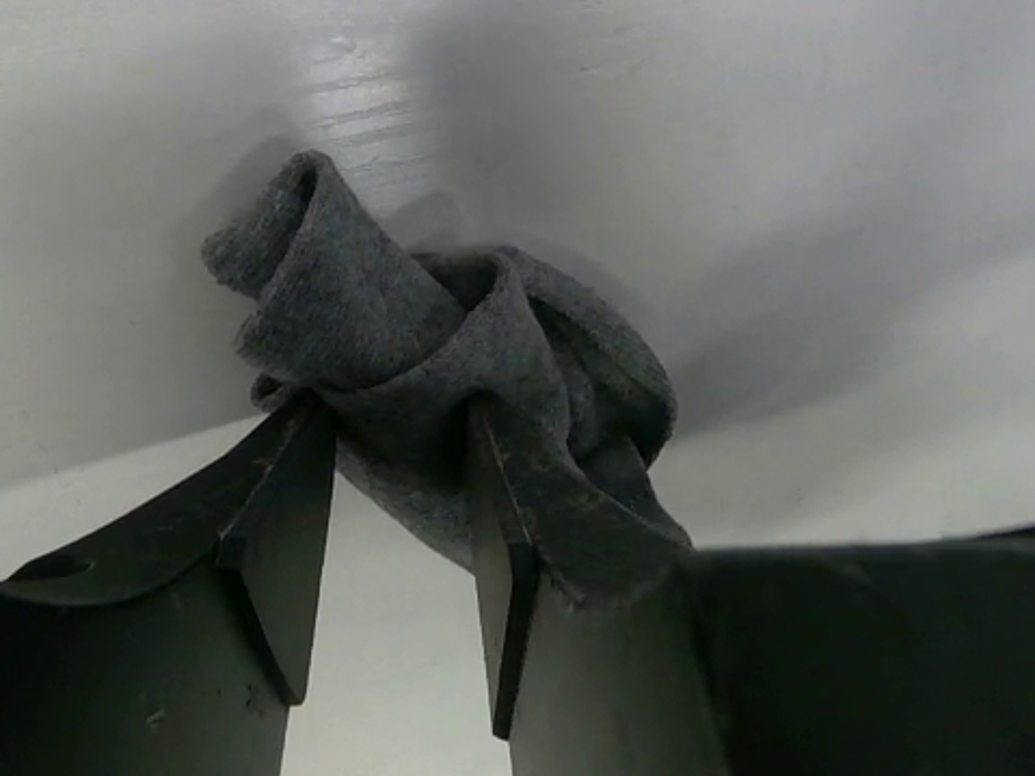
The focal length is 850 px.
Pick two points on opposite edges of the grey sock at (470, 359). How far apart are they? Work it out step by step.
True size ~ 5.2 cm
Opposite edges: (363, 488), (549, 266)
Apparent size = sqrt((549 - 363)**2 + (488 - 266)**2) = 290 px
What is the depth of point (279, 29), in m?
0.121
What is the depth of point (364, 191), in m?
0.139
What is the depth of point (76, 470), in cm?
14.7
